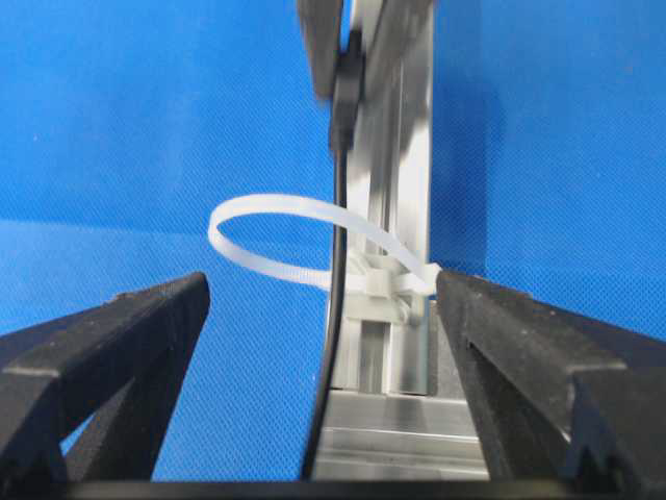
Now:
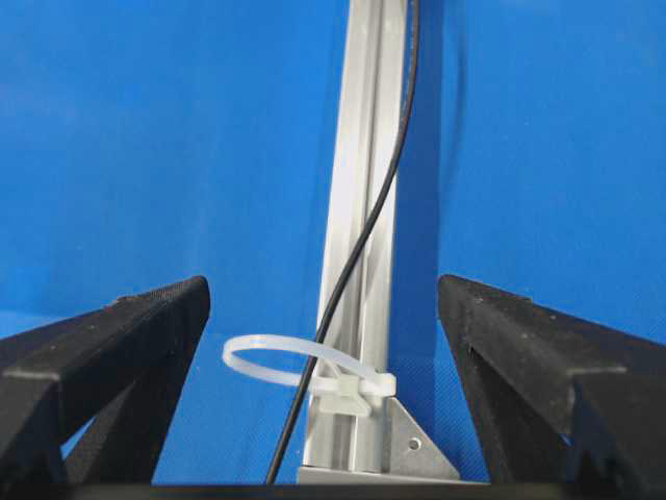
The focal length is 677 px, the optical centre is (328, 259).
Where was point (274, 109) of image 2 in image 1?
out of view
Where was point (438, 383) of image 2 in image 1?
hidden
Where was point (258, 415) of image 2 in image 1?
[263, 334]
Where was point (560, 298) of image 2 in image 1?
[642, 186]
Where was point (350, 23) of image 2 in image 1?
out of view
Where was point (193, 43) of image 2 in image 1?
out of view
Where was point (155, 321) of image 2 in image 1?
on the gripper
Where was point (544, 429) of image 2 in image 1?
on the gripper
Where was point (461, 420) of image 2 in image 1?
hidden
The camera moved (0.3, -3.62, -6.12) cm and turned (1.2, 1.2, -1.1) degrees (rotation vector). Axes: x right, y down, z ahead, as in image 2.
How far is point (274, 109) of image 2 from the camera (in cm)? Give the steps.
Match in image 1: out of view, so can't triangulate
Depth by eye: about 35.3 cm
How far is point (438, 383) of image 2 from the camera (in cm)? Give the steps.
Match in image 1: hidden, so can't triangulate
Depth by eye: about 28.8 cm
